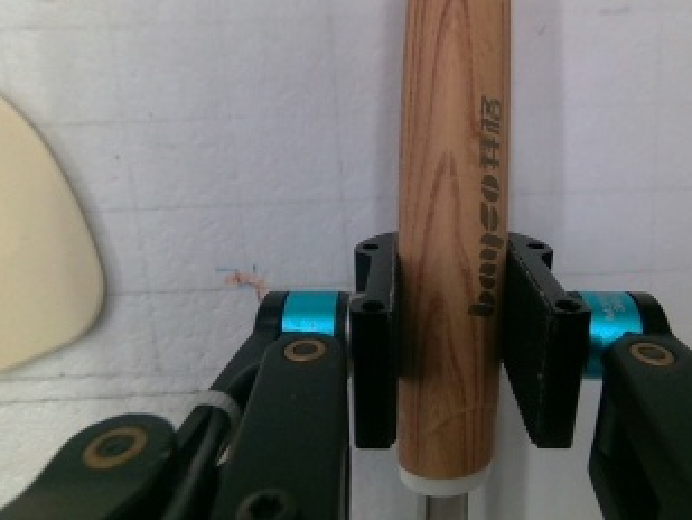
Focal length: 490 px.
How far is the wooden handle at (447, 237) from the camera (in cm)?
8.4
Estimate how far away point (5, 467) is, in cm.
12.2
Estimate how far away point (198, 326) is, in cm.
11.6
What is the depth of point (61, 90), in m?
0.105
